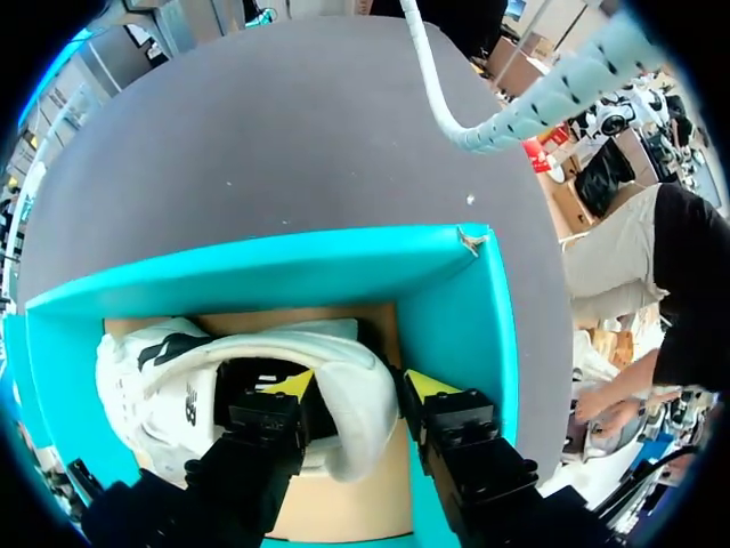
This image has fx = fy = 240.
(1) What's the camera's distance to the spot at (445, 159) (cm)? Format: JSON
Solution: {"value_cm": 23.5}
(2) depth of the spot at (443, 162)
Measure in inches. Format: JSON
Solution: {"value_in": 9.2}
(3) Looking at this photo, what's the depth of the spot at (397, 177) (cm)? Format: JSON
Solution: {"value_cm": 22.5}
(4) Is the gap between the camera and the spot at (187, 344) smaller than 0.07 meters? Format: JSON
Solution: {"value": false}
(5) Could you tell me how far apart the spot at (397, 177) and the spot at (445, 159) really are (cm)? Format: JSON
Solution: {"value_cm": 6.7}
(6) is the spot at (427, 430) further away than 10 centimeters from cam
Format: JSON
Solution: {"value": false}
